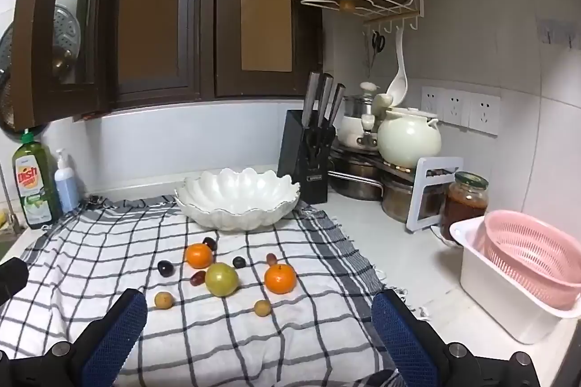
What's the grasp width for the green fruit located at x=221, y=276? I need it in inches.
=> 1.9 in
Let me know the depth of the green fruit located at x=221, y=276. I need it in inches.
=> 14.7 in
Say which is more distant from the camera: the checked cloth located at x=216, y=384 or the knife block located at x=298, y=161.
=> the knife block
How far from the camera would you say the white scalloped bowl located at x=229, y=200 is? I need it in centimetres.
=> 70.3 cm
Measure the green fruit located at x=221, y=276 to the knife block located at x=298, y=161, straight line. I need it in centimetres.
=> 38.1 cm
